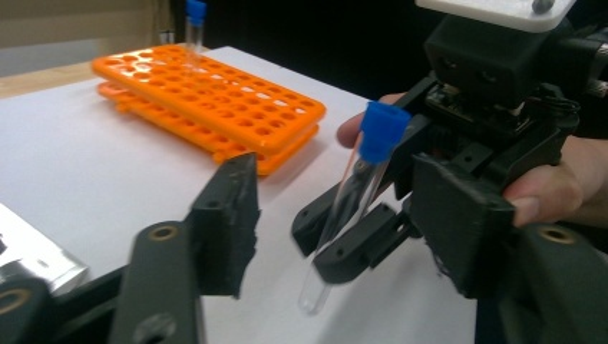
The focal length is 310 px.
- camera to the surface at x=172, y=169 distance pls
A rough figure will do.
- 0.30 m.
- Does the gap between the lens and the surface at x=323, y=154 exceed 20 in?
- No.
